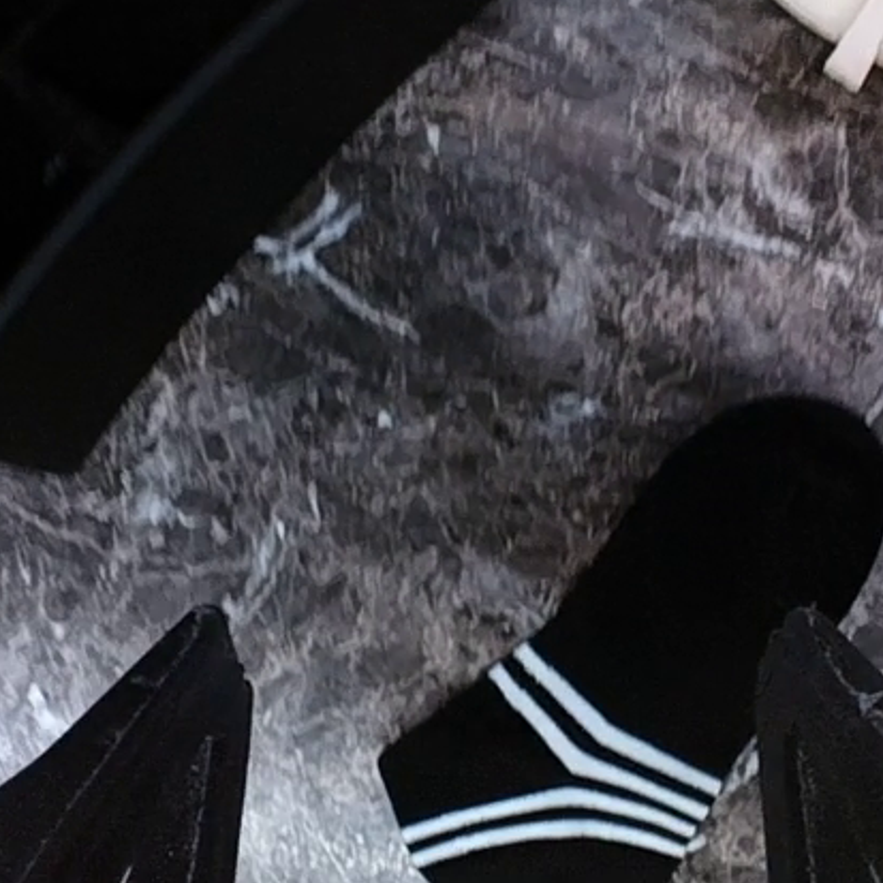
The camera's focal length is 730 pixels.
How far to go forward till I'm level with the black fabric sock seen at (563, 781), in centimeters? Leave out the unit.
4.6
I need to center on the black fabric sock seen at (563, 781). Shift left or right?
right
